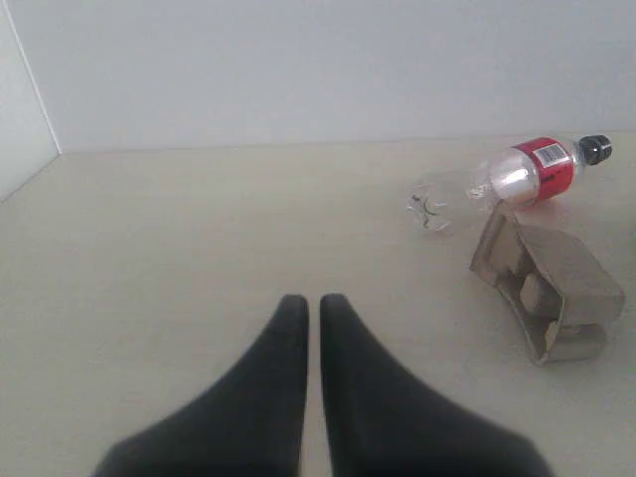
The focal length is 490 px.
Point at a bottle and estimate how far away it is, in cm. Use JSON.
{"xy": [533, 171], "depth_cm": 47.1}
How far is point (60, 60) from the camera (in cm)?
63.4
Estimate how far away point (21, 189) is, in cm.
60.8
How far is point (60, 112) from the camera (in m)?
0.678
